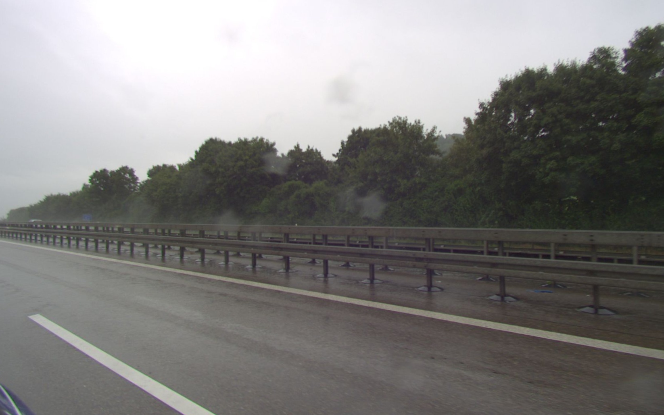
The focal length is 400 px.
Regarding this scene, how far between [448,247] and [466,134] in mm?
30685

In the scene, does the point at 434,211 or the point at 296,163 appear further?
the point at 296,163

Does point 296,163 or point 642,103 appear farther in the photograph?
point 296,163

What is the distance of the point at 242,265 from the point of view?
11629 mm

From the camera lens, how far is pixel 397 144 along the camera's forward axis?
119 feet

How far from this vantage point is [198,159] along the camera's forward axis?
5703 cm

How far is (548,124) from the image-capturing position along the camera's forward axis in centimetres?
2509

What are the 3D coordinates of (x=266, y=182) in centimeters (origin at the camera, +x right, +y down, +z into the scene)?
(-802, -291, 4912)

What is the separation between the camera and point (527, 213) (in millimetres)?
29852

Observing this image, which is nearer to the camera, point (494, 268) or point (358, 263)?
point (494, 268)

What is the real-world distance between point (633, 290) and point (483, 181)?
83.7ft

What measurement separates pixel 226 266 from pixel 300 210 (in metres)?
30.8

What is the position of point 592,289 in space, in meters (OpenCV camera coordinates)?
(3.57, 1.09, 5.51)

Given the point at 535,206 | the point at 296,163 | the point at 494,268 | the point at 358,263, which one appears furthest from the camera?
the point at 296,163

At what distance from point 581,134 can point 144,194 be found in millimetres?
64236

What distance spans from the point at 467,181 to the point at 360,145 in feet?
40.2

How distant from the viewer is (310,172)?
167 feet

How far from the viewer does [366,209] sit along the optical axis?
36545 millimetres

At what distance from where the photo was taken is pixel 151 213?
6669 cm

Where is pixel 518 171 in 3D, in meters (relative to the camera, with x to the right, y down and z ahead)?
(12.43, -2.36, 26.73)

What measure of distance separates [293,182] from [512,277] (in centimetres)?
4574

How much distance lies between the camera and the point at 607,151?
24064mm

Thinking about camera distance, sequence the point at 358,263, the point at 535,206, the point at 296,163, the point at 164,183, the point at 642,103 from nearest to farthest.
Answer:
the point at 358,263 < the point at 642,103 < the point at 535,206 < the point at 296,163 < the point at 164,183
